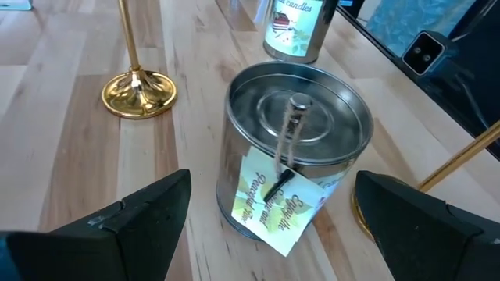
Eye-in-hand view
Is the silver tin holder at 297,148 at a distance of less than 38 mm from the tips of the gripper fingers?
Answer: Yep.
